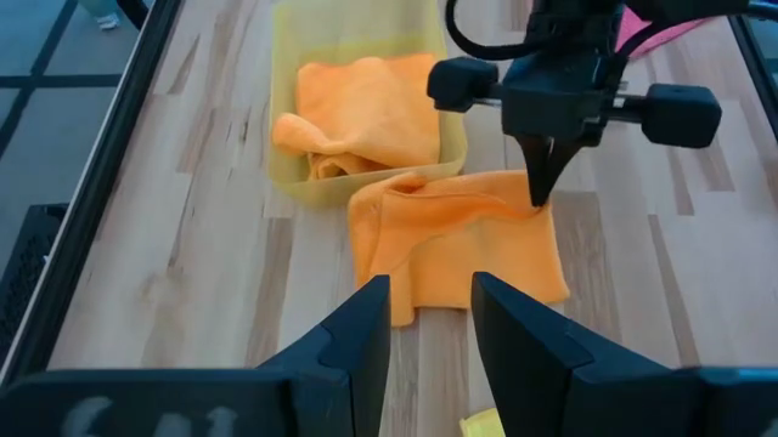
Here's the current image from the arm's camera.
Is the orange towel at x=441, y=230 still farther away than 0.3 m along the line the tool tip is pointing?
No

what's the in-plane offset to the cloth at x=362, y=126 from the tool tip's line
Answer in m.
Left by 0.040 m; up by 0.013 m

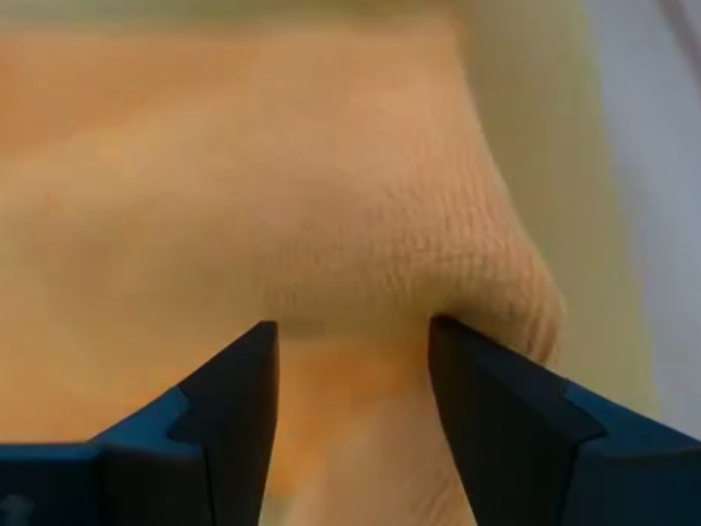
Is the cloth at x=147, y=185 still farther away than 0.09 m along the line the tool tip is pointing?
No

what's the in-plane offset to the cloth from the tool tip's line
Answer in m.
Left by 0.055 m; up by 0.024 m

